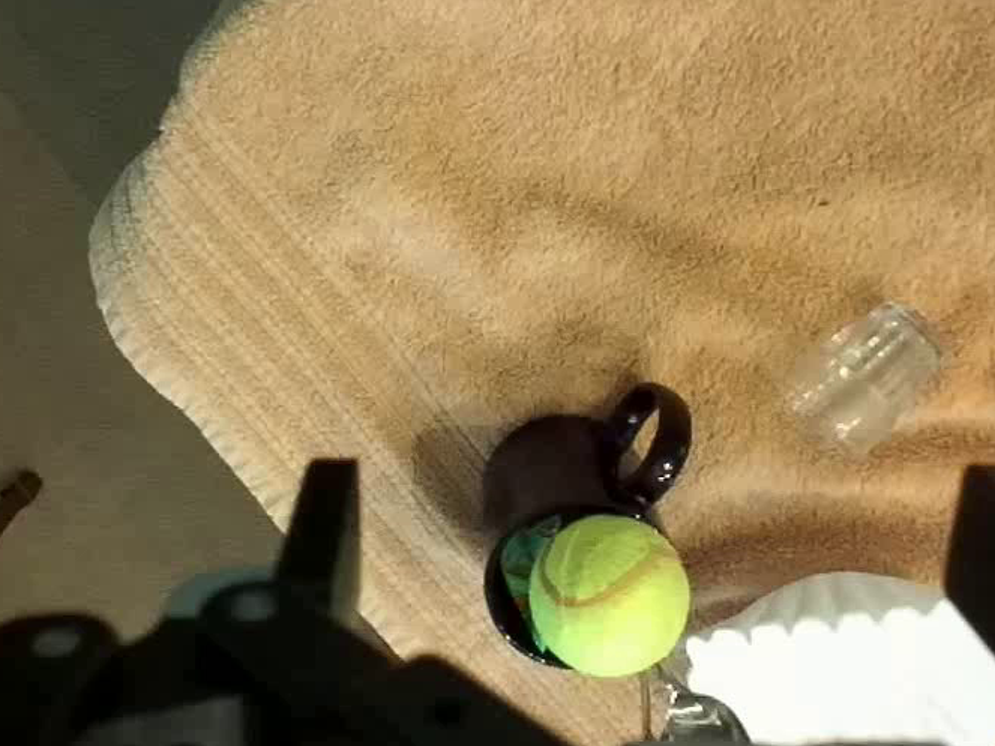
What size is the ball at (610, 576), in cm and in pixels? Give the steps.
True size ≈ 6.1 cm
Edges: (610, 515), (610, 676)
Apparent size = 676 − 515 = 161 px
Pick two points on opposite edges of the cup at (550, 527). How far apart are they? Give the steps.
True size ≈ 12.9 cm
Edges: (491, 618), (645, 383)
Apparent size = √((645 − 491)² + (618 − 383)²) = 281 px
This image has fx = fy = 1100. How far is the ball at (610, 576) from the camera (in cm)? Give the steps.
Depth = focal length × true size ÷ apparent size = 1100 × 6.1 ÷ 161 = 41.7 cm
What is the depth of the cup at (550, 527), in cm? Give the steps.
Depth = focal length × true size ÷ apparent size = 1100 × 12.9 ÷ 281 = 50.5 cm
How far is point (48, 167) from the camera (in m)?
1.27
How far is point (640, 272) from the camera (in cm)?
49.8
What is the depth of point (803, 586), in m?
0.53
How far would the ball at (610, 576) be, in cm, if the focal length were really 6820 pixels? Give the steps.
Depth = focal length × true size ÷ apparent size = 6820 × 6.1 ÷ 161 = 258.4 cm
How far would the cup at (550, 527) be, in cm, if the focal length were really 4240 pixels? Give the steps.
Depth = focal length × true size ÷ apparent size = 4240 × 12.9 ÷ 281 = 194.6 cm
